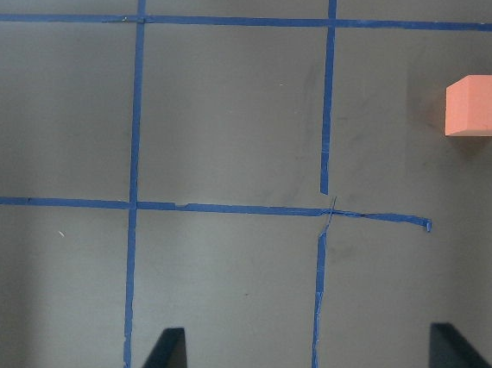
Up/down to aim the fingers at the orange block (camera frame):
up
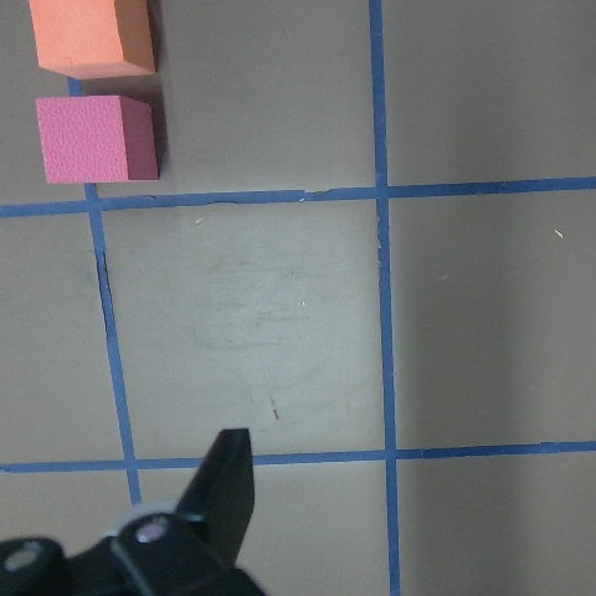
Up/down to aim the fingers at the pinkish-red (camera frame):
up
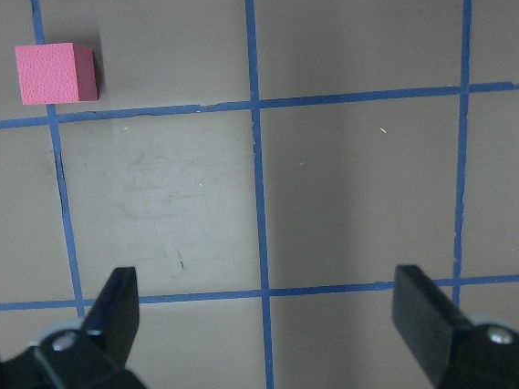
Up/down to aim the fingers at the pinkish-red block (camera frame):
up
